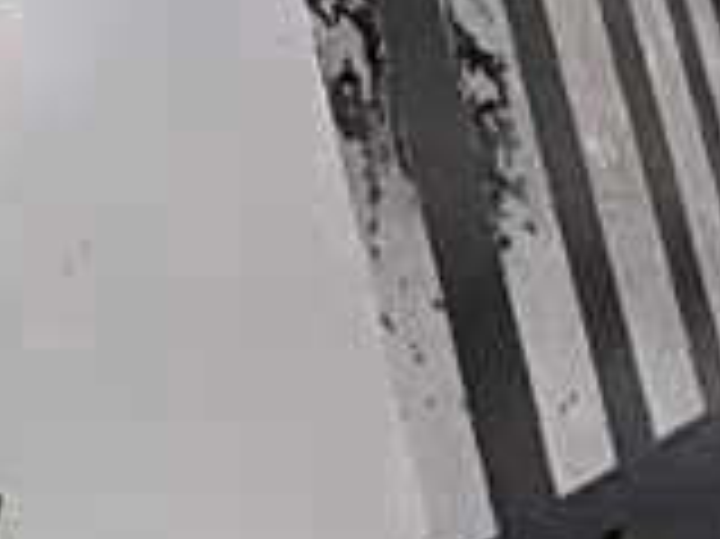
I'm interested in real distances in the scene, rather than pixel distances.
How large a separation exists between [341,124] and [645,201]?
5.833 ft

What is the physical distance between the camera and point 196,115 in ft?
1.68

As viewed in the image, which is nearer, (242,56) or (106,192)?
(106,192)

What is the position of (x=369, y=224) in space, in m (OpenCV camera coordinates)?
(0.018, -0.093, 1.999)

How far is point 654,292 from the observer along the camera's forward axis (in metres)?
3.30

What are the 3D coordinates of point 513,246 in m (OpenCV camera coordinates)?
(0.390, -0.059, 2.510)

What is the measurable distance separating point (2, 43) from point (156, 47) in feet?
0.31

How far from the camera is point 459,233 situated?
230.3 centimetres

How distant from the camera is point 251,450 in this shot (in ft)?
1.58

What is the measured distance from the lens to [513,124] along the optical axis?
2691 millimetres

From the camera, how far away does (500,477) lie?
2192mm

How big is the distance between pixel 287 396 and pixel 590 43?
3136 mm

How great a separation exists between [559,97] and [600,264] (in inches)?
20.82

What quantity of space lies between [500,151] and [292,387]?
2153mm

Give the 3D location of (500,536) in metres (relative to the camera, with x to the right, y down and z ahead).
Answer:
(0.300, 0.572, 2.132)

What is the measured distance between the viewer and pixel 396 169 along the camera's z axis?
213.9cm

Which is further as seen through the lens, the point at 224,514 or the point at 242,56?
the point at 242,56

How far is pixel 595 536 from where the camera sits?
250.2 centimetres

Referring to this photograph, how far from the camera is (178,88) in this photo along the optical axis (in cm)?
50.5

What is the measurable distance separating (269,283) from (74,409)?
14.8 cm
